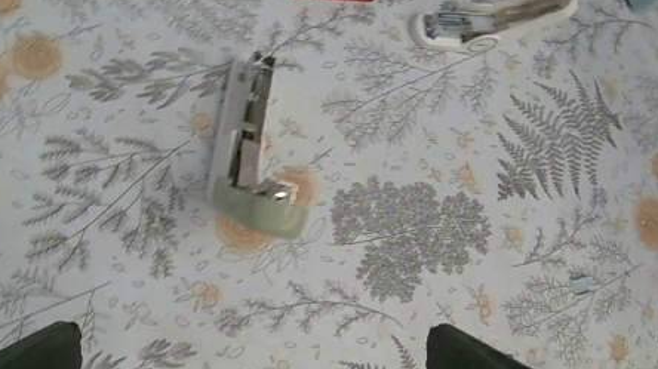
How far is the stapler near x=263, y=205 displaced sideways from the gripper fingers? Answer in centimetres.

0.4 cm right to line up with the stapler near x=263, y=205.

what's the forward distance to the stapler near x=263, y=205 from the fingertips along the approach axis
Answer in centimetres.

Roughly 9.9 cm ahead of the tips.

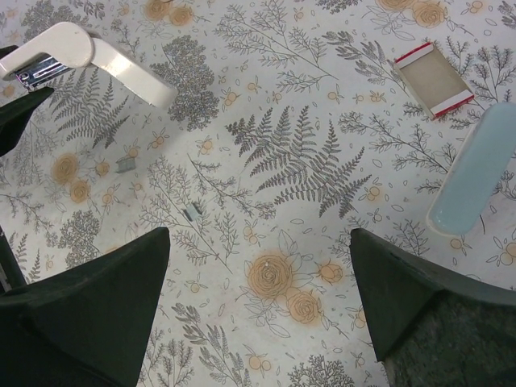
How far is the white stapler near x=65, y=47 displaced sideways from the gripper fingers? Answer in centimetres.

11.9 cm left to line up with the white stapler near x=65, y=47.

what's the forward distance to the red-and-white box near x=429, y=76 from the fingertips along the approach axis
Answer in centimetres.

Roughly 19.5 cm ahead of the tips.

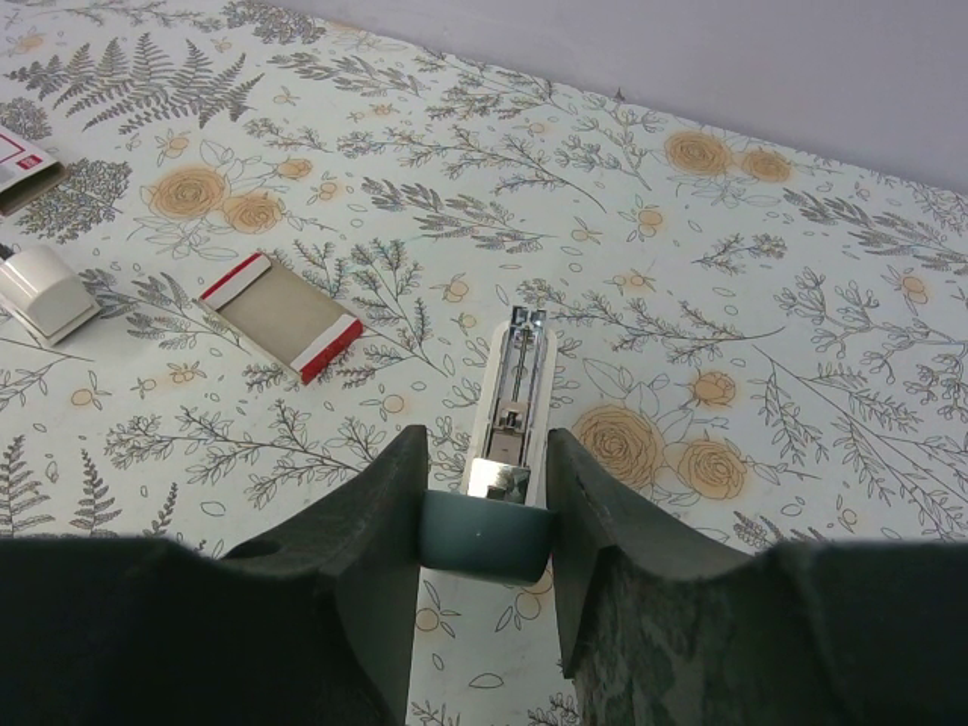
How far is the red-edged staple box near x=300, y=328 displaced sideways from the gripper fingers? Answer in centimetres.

8.7 cm left to line up with the red-edged staple box near x=300, y=328.

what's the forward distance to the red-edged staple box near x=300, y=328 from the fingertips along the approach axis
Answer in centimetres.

Roughly 10.7 cm ahead of the tips.

